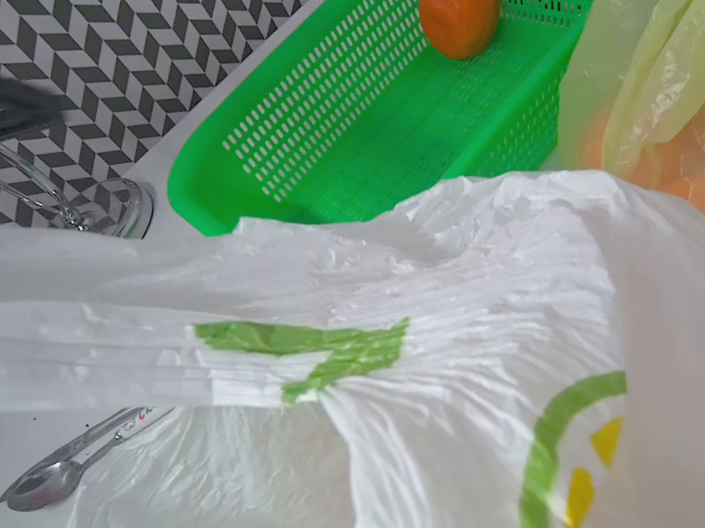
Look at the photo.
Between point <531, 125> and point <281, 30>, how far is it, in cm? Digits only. 52.3
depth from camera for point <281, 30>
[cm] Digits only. 80.0
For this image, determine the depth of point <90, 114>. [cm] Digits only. 72.7
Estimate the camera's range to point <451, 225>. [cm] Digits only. 15.3
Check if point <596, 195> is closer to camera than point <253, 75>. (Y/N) Y
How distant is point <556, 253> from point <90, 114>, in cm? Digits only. 73.1
